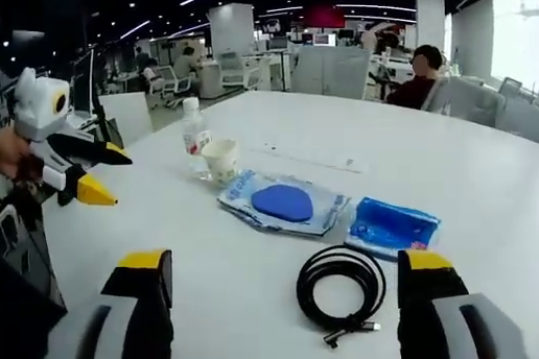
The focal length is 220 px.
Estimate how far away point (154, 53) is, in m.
4.64
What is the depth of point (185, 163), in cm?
55.5
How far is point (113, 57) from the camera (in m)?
4.10
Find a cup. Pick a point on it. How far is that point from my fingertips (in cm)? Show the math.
Where the fingertips would meet: pixel (296, 245), depth ~ 12.8 cm
Cup: pixel (220, 152), depth ~ 42.6 cm
Forward = object depth - fingertip depth = 42.6 - 12.8 = 29.8 cm
Right of the fingertips ~ -12.4 cm
Down from the fingertips ~ -5.9 cm
Distance = sqrt(forward**2 + right**2 + down**2) = sqrt(29.8**2 + (-12.4)**2 + (-5.9)**2) = 32.8 cm
